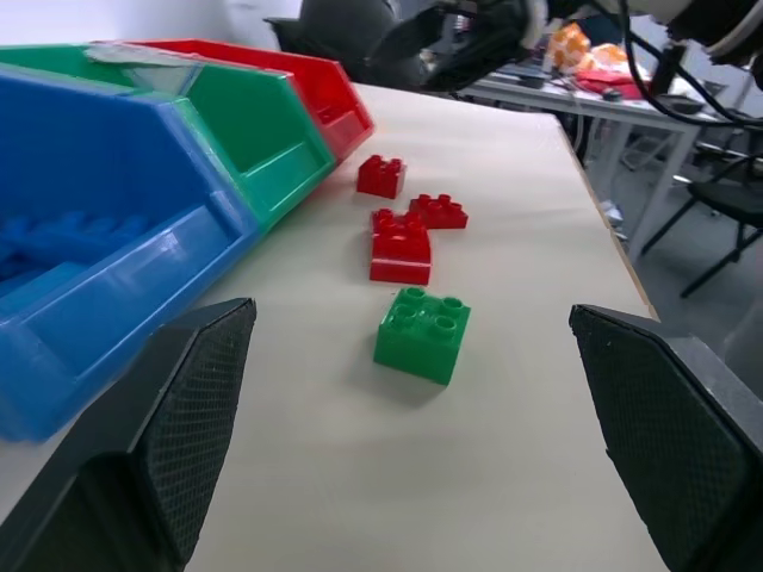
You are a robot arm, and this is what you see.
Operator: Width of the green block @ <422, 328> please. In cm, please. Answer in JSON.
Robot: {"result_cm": 3.2}
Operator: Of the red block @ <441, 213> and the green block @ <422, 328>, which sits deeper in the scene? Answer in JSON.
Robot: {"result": "red block"}
